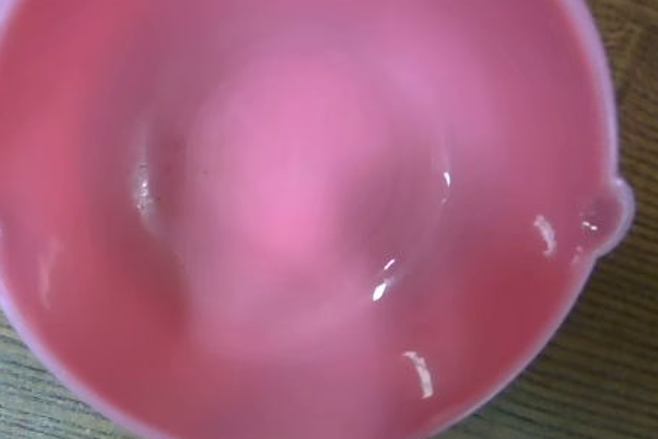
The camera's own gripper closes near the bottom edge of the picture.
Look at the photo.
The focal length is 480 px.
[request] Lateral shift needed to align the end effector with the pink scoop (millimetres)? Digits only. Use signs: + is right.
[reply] -4
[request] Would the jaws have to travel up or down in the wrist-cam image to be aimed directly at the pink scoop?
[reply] up
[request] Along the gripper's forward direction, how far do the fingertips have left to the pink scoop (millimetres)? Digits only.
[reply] 13
